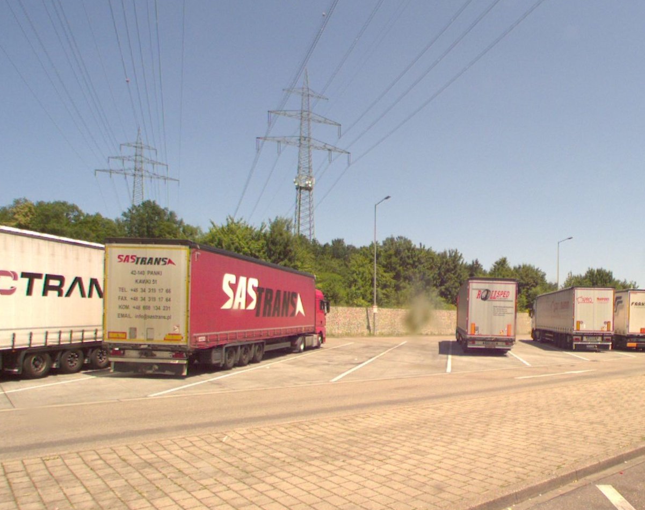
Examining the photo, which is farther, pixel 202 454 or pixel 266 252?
pixel 266 252

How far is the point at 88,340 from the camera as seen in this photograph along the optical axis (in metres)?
18.6

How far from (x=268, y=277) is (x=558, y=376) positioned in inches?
487

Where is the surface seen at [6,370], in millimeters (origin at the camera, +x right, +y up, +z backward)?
(-8200, -3216, -16130)

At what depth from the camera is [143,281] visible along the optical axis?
16.8 meters

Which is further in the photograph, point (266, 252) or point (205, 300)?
point (266, 252)

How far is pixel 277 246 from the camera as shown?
158 ft

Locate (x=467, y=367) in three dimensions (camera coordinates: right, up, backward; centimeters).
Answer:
(572, -432, -1945)

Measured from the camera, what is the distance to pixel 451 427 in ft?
22.8

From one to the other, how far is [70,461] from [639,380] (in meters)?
12.4

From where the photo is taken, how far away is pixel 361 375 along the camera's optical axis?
17.1 metres

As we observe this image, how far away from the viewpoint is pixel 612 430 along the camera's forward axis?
636 centimetres

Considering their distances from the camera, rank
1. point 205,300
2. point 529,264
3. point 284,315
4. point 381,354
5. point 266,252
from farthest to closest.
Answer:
point 529,264 → point 266,252 → point 381,354 → point 284,315 → point 205,300

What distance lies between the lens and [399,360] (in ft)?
75.1

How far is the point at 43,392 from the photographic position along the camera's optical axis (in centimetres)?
1425

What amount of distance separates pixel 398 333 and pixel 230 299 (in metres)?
33.1

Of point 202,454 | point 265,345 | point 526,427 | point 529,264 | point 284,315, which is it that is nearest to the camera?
point 202,454

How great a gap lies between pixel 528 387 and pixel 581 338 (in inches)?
788

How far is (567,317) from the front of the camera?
30.3 meters

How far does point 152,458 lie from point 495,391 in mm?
8131

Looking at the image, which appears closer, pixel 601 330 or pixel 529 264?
pixel 601 330

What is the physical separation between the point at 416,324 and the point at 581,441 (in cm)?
4636

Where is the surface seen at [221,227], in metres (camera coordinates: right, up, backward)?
(-8.14, 2.15, -49.87)
